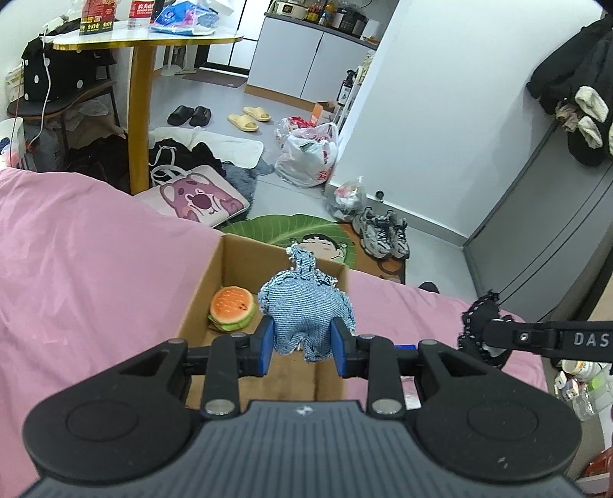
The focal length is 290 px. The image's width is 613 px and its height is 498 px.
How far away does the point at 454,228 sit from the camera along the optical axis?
1.456m

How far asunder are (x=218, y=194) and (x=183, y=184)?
0.470 feet

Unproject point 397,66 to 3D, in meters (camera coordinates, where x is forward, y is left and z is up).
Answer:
(0.931, -0.386, 0.776)

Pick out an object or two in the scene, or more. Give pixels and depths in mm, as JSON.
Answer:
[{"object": "open cardboard box", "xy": [203, 285], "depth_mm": 274}, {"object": "burger plush", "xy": [232, 308], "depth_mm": 310}, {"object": "black stitched plush", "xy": [479, 324], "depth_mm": 168}, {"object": "blue denim plush", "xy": [305, 310], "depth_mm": 146}]

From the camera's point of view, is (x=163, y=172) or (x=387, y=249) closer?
(x=163, y=172)

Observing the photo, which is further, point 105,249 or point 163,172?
point 163,172

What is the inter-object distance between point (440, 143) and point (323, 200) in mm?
629

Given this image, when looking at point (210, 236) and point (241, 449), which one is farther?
point (210, 236)

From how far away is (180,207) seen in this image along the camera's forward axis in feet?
2.961

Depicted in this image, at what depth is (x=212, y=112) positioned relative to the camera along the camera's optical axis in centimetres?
170.2

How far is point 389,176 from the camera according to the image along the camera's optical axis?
130.0 cm

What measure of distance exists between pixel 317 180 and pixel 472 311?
1251mm

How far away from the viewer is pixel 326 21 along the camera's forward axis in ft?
5.895

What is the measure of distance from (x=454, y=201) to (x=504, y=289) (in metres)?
0.530

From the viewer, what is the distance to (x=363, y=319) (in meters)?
0.402

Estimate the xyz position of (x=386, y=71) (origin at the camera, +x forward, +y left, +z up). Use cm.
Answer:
(95.6, -34.3, 75.6)

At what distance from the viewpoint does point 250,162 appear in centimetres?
137.3

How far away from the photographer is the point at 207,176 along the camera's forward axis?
1.054 metres
